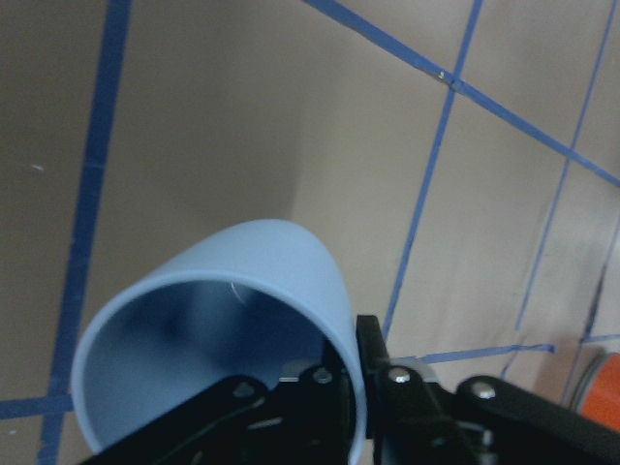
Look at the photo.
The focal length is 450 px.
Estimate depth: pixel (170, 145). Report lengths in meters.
approximately 0.227 m

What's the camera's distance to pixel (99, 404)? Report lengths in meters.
approximately 0.138 m

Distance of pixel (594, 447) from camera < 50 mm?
no

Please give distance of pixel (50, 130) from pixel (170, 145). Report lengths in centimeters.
approximately 5.2 cm

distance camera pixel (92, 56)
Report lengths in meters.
approximately 0.196 m

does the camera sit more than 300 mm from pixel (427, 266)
yes

